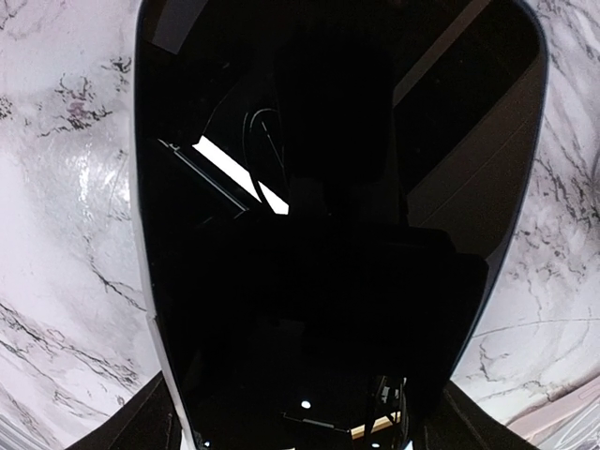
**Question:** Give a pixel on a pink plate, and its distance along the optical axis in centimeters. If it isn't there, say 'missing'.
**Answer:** missing

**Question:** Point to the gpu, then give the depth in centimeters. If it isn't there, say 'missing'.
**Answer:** missing

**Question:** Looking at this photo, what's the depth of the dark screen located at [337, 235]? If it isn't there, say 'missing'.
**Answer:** 7.3 centimetres.

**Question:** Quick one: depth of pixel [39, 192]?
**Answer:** 7.1 centimetres.

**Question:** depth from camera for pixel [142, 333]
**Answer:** 8.7 centimetres.

